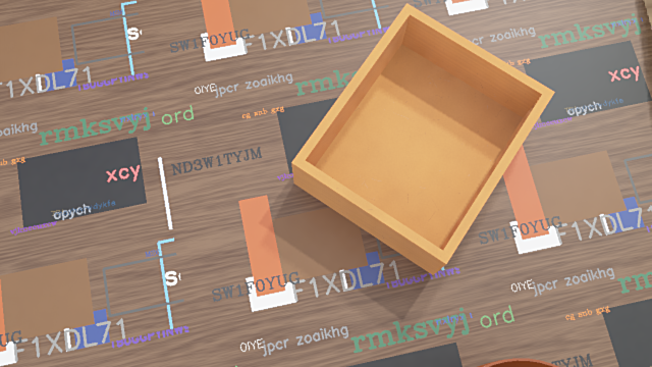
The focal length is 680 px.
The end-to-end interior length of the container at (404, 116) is 106 millimetres.
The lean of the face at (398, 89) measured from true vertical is 90°.
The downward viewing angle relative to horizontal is 75°.
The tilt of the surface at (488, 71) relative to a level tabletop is 90°.
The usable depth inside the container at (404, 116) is 36 millimetres.
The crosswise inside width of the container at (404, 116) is 87 millimetres.
